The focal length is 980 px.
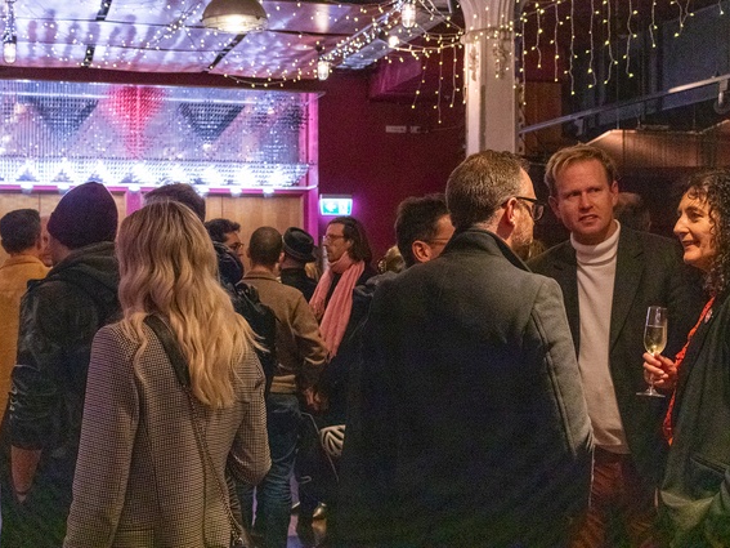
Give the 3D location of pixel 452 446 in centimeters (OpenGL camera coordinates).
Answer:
(20, -40, -225)

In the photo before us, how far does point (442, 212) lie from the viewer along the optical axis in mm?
3660

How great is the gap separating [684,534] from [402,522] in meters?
0.79

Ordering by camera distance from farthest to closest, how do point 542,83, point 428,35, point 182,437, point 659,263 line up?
point 542,83, point 428,35, point 659,263, point 182,437

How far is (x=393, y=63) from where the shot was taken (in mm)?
12359

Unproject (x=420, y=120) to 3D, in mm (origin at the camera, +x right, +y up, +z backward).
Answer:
(766, 2121, -13546)

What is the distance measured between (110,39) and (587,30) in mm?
5415

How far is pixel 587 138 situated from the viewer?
12.6m

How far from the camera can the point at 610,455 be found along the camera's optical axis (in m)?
3.11

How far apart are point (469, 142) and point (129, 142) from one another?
677 centimetres

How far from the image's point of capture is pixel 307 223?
1353 centimetres

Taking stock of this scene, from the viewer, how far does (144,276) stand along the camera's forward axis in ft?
7.77

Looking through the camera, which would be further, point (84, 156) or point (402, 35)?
point (84, 156)

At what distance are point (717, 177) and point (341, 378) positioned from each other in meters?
1.73

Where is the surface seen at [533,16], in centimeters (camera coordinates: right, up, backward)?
(177, 270, -1027)

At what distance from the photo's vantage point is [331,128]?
1317 cm

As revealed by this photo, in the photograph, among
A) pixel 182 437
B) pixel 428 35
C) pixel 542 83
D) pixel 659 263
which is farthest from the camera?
pixel 542 83

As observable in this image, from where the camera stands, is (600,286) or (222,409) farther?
(600,286)

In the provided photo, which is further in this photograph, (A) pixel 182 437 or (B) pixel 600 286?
(B) pixel 600 286

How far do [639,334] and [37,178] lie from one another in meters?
10.8

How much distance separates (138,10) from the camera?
28.8ft

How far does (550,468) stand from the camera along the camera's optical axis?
85.9 inches

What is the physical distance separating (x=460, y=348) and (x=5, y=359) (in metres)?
3.16
